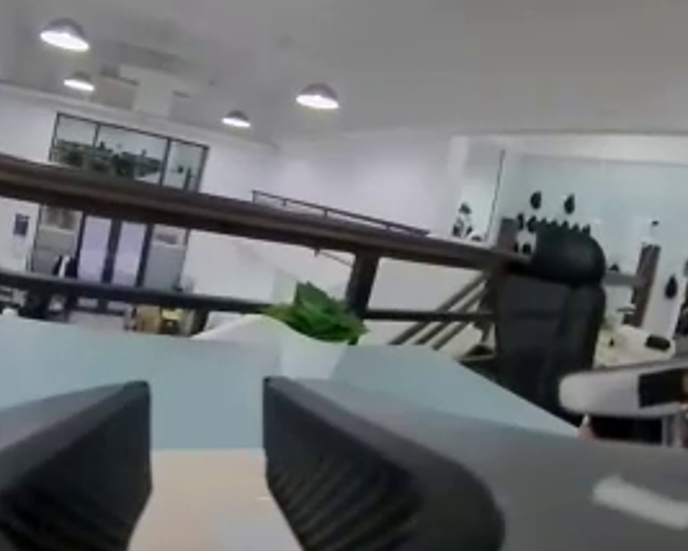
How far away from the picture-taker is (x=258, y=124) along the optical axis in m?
6.360

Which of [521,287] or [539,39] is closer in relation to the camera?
[521,287]

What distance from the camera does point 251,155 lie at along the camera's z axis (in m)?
6.459

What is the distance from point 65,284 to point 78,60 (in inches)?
231.14

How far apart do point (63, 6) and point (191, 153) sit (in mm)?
3183

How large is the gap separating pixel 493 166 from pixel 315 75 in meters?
2.820

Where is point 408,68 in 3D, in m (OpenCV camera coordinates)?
(0.925, -2.523, 4.553)

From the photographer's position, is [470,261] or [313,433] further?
[470,261]

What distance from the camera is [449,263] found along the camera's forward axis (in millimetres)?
1212

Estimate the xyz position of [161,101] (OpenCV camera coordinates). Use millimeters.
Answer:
(-2727, -2672, 5077)

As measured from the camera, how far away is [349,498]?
0.298 feet

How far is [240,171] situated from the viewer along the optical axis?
637.2 centimetres

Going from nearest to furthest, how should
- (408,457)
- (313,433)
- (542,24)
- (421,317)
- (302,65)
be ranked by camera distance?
(408,457) → (313,433) → (421,317) → (542,24) → (302,65)

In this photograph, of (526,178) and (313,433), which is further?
(526,178)

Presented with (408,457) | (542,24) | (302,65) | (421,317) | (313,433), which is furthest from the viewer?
(302,65)

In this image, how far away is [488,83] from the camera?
3875 millimetres

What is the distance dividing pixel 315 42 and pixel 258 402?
16.422 ft

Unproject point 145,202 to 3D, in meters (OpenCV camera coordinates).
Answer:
(-0.355, -0.127, 0.629)

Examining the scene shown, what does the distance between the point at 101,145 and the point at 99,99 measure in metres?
0.790

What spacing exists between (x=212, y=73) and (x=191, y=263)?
132.08 inches

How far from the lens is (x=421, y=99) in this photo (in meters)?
4.483

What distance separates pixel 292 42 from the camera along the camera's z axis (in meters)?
4.456

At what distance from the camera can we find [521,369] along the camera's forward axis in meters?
1.220
